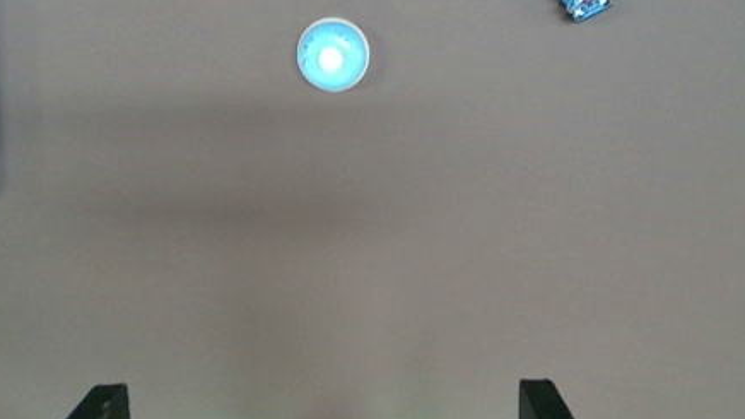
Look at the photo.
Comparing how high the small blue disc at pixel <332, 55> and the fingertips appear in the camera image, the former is higher.
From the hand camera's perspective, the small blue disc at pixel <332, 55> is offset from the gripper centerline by 3.7 inches up.
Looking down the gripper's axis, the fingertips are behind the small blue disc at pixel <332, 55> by 15.7 inches.
